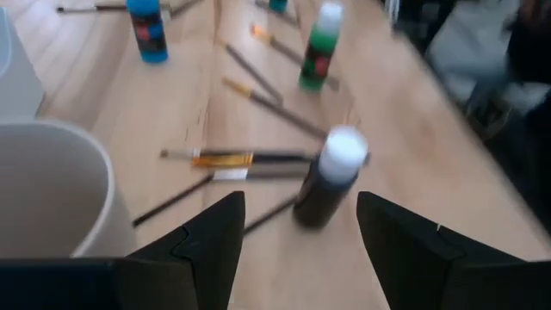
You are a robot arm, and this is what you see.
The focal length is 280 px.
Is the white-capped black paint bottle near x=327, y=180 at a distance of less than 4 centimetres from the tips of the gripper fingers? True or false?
false
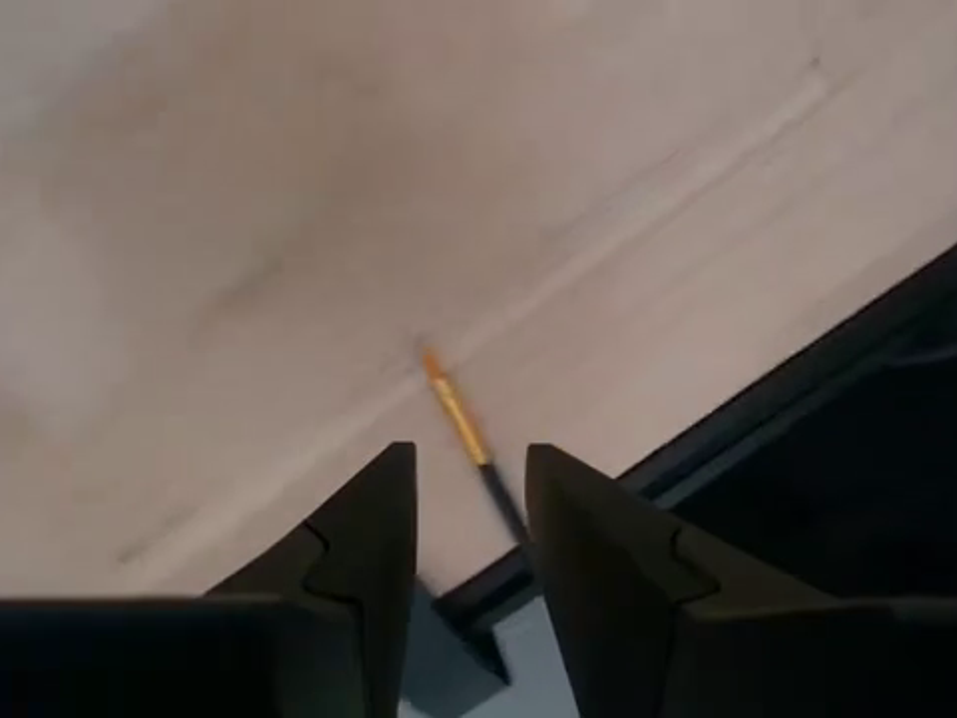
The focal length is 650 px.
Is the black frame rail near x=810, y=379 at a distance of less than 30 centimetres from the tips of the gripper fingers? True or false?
true
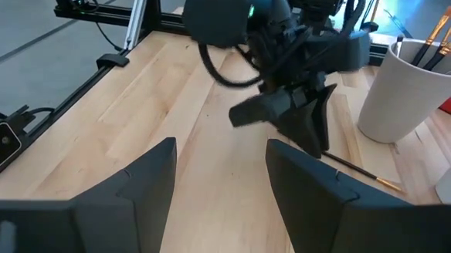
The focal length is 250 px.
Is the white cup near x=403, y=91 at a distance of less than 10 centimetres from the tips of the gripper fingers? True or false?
false
